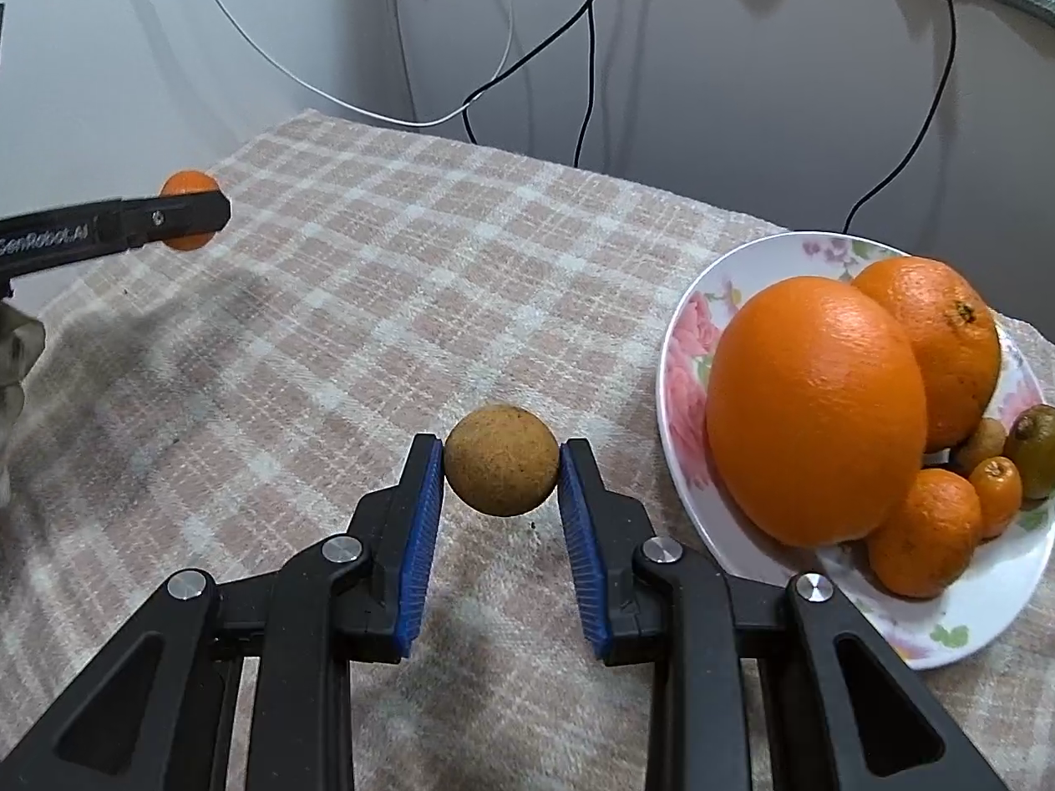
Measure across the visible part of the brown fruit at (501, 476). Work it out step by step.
Actual span ~ 2.6 cm
Edges: (501, 404), (501, 516)
Span in pixels = 516 - 404 = 112 px
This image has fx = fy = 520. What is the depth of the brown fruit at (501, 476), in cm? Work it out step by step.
Depth = focal length * actual span / span in pixels = 520 * 2.6 / 112 = 12.1 cm
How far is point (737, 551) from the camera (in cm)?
11.4
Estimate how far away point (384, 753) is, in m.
0.106
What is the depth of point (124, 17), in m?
0.248
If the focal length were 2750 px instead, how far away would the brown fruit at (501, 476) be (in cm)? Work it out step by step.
Depth = focal length * actual span / span in pixels = 2750 * 2.6 / 112 = 63.8 cm
